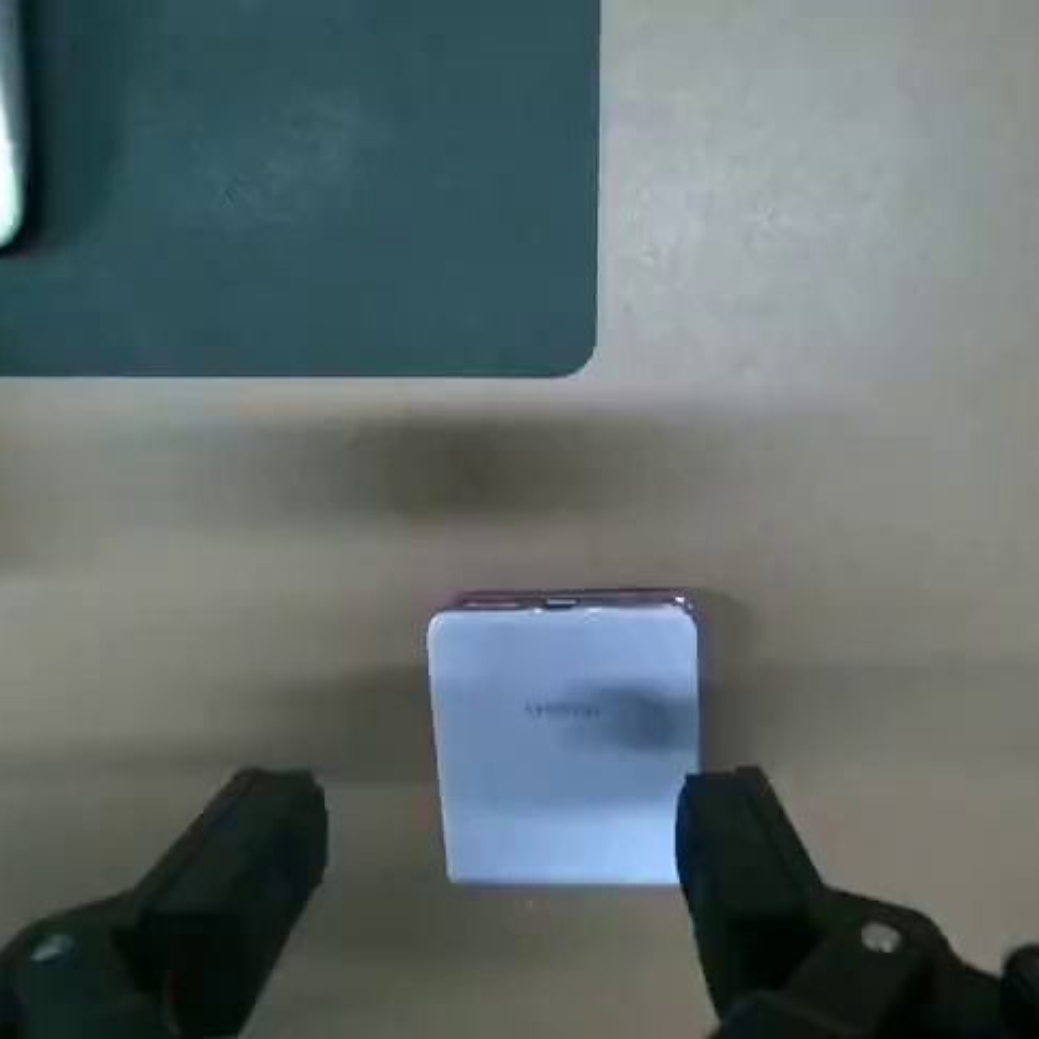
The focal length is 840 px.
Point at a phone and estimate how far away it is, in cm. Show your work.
Pixel: (561, 739)
Edges: (563, 596), (563, 884)
Size in pixels = 884 - 596 = 288 px
Physical size ≈ 8.5 cm
Distance from the camera = focal length * physical size / size in pixels = 840 * 8.5 / 288 = 24.8 cm
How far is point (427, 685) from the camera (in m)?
0.25
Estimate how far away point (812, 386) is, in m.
0.23
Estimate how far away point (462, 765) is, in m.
0.23
